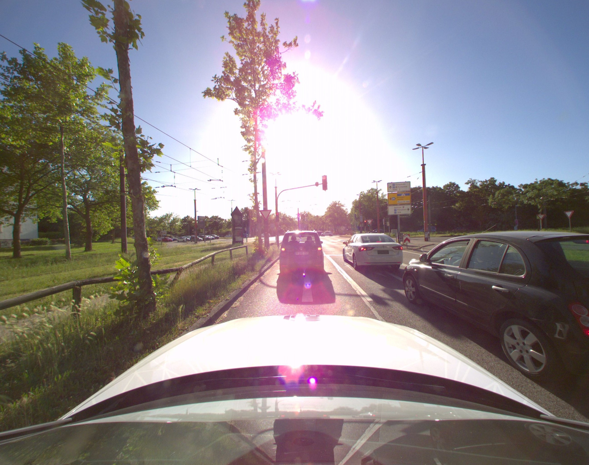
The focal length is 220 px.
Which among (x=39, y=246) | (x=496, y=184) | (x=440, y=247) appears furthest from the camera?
(x=496, y=184)

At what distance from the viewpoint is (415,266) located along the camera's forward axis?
4.58 meters

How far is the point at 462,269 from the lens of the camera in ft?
10.6

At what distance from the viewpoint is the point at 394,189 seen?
22144 millimetres

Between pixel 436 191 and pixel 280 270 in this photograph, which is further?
pixel 436 191

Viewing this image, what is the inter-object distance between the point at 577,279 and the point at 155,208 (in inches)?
1459

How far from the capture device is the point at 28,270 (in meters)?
9.34

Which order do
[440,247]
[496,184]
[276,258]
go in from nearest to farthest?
[440,247], [276,258], [496,184]

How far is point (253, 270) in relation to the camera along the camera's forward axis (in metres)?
8.25

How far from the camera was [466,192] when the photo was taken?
210 ft

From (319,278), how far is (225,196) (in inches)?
679

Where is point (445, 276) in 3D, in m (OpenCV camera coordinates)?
(2.38, 0.73, 3.57)

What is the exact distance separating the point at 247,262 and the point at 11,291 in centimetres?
654

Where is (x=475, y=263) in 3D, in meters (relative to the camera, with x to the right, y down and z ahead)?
(2.69, 0.48, 3.34)

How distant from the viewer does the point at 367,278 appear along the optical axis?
7273 mm

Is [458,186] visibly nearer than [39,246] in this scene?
No

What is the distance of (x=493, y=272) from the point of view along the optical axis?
314 centimetres

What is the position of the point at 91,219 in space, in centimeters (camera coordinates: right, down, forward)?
(-2613, -145, 2777)

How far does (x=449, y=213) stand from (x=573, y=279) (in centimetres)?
6784

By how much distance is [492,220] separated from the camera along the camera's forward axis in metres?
58.3

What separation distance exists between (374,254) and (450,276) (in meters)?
4.80

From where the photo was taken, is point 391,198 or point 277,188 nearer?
point 391,198

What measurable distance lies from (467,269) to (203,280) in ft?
17.9
